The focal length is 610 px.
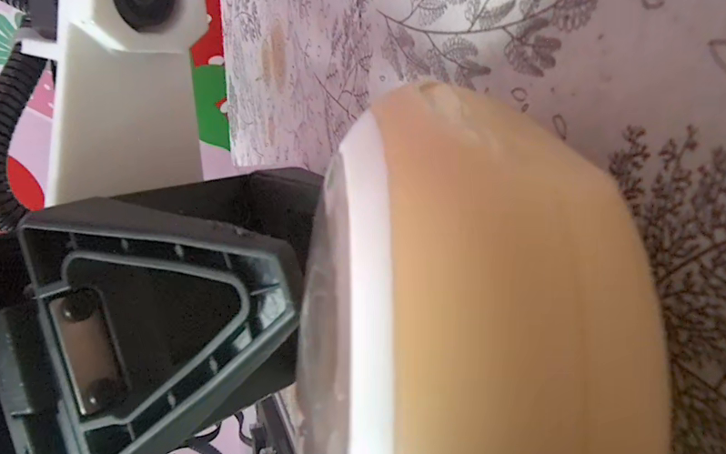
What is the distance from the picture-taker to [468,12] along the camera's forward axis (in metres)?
0.150

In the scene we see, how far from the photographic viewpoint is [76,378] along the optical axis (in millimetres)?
159

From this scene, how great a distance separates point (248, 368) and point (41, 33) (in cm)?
9.9

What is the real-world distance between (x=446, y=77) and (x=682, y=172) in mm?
85

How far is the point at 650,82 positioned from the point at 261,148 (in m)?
0.376

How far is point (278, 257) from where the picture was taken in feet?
0.436

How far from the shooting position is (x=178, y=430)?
0.516 ft

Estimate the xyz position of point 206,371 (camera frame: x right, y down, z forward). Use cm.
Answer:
(-3.6, 3.2, 14.9)

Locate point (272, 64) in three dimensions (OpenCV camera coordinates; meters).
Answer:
(-0.052, -0.092, 0.387)

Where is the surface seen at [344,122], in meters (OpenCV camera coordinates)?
(-0.006, -0.040, 0.255)

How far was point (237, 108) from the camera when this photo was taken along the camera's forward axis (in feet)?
1.781

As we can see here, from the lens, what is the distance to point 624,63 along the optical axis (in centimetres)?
9.9

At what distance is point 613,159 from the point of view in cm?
10.4

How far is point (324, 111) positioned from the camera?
284 mm

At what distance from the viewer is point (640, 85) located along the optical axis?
9.6 centimetres
